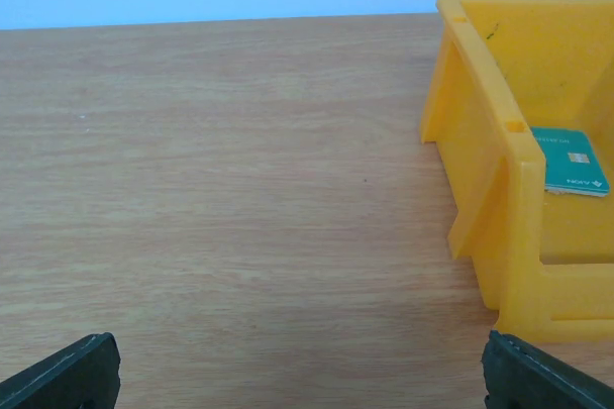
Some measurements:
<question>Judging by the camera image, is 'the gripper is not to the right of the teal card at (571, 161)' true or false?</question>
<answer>True</answer>
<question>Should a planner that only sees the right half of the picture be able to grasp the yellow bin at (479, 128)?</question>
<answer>Yes</answer>
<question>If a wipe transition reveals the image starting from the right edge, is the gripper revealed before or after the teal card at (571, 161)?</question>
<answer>After</answer>
